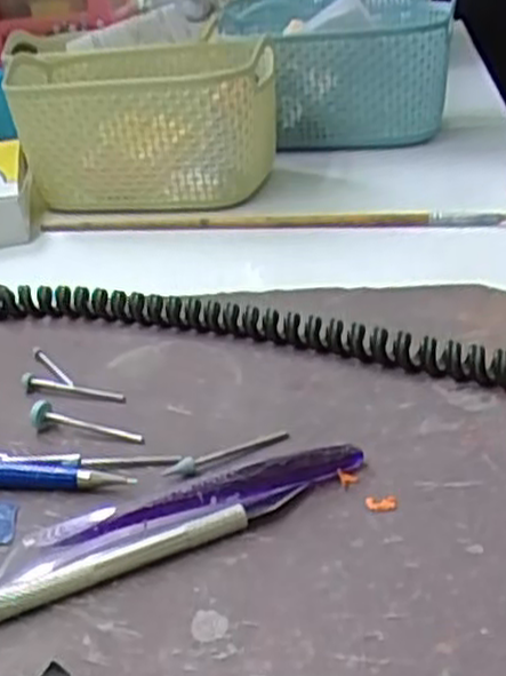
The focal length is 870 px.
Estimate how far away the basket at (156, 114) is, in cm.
58.4
